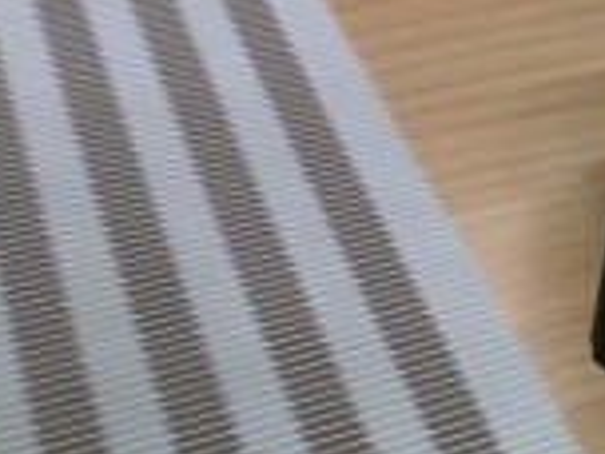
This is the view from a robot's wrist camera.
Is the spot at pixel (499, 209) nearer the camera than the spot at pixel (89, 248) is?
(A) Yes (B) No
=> (B) No
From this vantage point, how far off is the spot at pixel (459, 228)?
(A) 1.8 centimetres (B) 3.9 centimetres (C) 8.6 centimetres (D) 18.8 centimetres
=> (D) 18.8 centimetres
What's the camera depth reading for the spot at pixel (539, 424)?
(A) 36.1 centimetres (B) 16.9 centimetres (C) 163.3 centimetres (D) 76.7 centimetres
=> (B) 16.9 centimetres
